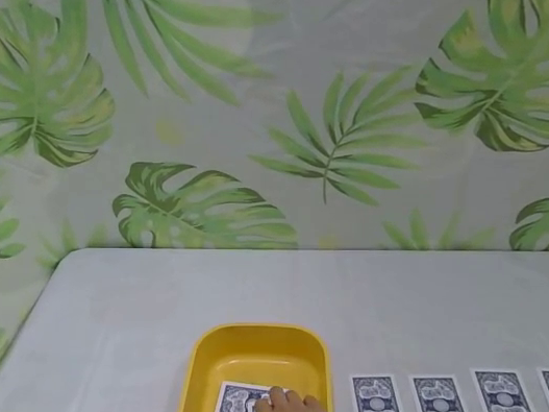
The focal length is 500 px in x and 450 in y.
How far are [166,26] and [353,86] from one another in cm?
24.5

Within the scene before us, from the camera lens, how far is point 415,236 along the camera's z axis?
0.816 meters

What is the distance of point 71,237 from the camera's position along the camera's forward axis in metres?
0.854

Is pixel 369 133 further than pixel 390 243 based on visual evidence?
No

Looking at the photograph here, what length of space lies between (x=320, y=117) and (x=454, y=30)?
0.619ft

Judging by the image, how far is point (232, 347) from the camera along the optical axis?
0.640m

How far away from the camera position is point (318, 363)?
63.7 cm

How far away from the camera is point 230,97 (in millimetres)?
654

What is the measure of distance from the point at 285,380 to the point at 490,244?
400 millimetres

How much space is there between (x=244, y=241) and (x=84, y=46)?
0.415 metres

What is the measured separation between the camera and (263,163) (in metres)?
0.720

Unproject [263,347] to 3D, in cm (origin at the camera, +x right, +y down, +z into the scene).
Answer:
(-1.5, 19.5, 63.7)

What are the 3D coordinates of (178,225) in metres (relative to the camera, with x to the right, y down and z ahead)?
(-0.160, 0.035, 0.822)

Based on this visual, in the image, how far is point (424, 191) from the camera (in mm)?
751

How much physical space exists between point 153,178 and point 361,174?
31.0 centimetres

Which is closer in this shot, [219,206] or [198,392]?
[198,392]

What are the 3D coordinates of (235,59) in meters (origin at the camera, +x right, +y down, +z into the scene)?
(-0.049, -0.202, 0.614)

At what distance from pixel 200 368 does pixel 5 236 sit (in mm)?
328

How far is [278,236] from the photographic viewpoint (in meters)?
0.823

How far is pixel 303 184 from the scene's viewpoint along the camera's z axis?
74.4 centimetres
